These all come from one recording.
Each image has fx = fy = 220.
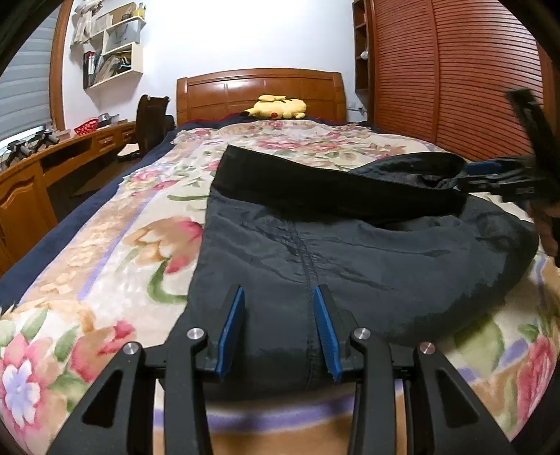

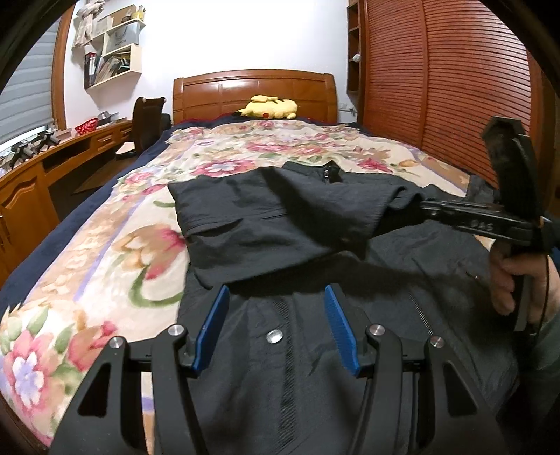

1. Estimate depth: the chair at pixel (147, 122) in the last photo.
Depth: 1.0m.
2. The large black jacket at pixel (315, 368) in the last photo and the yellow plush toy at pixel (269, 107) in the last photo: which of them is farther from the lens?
The yellow plush toy is further away.
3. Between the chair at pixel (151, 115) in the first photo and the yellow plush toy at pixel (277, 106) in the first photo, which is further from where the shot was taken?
The yellow plush toy is the more distant one.
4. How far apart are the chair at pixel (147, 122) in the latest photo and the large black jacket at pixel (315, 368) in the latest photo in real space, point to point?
Estimated: 1.4m.
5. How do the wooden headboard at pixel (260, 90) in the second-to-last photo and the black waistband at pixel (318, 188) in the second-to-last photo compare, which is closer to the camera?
It looks like the black waistband is nearer.
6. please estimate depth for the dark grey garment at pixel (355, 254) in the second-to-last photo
About 0.2m from the camera.
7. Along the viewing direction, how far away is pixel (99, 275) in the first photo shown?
The camera is 0.2m from pixel (99, 275) in the first photo shown.
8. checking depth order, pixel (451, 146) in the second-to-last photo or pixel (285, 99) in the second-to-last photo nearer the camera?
Pretty sure it's pixel (451, 146) in the second-to-last photo.
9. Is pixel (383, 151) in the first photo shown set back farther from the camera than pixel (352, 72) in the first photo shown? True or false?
false
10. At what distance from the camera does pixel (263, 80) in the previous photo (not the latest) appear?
It's 1.6m away.
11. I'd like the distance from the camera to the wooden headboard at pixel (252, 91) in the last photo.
Looks like 1.5m.
